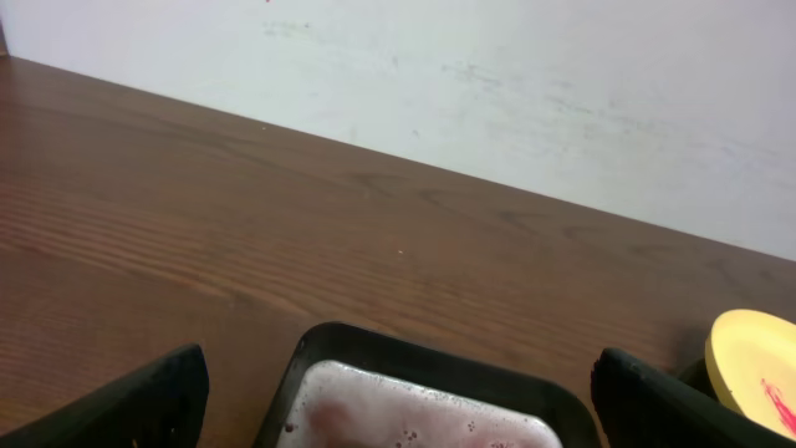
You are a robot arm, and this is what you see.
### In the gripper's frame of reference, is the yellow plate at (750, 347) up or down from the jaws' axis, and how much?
0.192 m down

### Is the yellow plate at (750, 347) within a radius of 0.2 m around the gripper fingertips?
no

